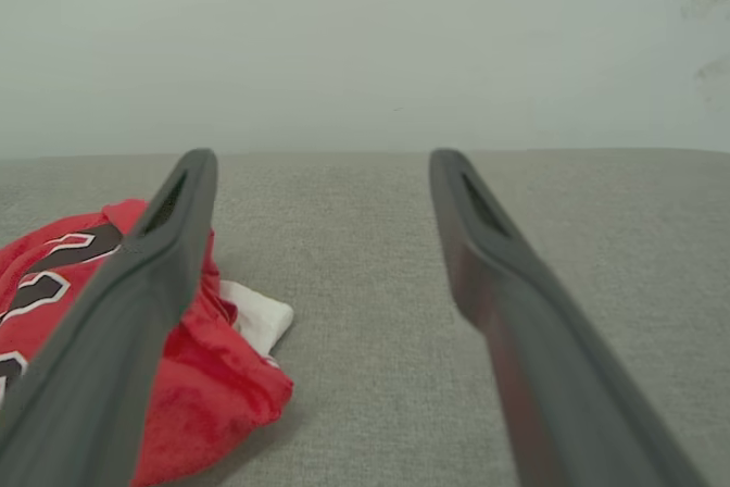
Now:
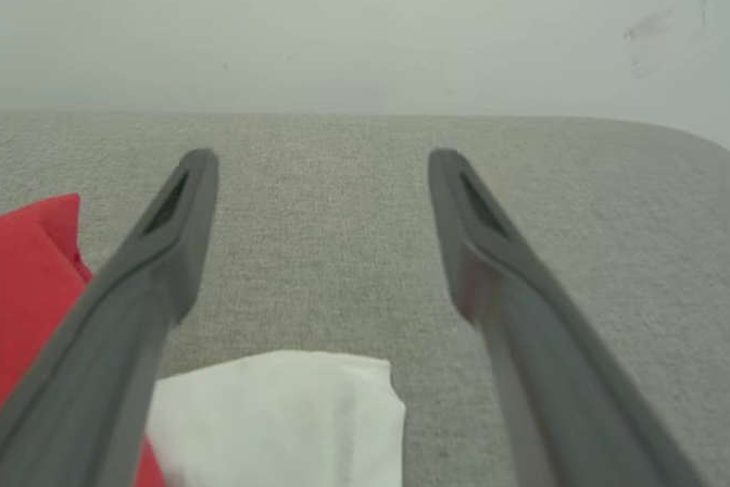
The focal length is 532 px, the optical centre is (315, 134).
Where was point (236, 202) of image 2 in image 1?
[378, 207]
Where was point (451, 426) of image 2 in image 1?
hidden
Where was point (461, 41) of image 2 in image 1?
[543, 85]
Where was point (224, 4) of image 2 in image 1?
[341, 61]
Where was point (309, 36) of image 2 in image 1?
[411, 84]
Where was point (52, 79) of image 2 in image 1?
[202, 124]
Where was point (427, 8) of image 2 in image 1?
[512, 58]
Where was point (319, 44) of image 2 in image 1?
[420, 90]
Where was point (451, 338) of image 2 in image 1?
hidden
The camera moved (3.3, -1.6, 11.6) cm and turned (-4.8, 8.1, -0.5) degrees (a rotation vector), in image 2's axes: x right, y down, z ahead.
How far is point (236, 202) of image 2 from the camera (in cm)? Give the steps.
Match in image 1: (378, 207)
Lens distortion: small
Corrected for the turn = (378, 207) rotated by (4.8, -8.1, 0.5) degrees = (302, 162)
Parallax in x = 302 - 236 = 66 px
Pixels from centre = 302 - 315 = -13 px
Depth = (focal length × move right - pixels from centre × move ahead) / parallax = (532 × 3.3 - (-13) × 11.6) / 66 = (1755.6 - (-150.8)) / 66 = 1906.4 / 66 = 28.9 cm
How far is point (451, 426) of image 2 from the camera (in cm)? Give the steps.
Match in image 1: hidden, so can't triangulate
Estimated depth ≈ 18.6 cm
